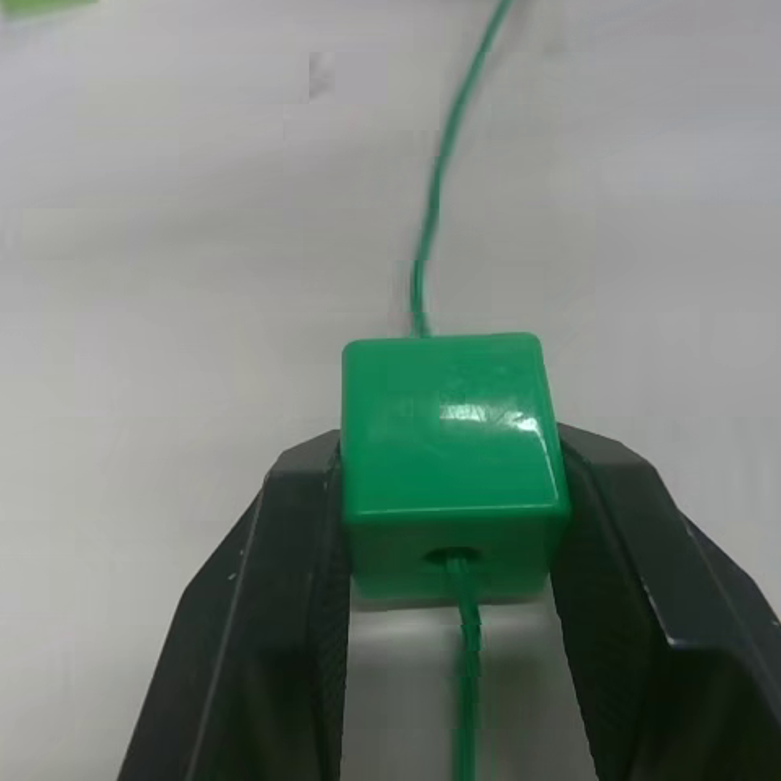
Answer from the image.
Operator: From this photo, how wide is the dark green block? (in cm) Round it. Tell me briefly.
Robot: Edge to edge, the dark green block spans 3 centimetres.
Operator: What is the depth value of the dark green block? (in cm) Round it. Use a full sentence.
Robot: By my estimate, the dark green block is 8 centimetres from the camera.
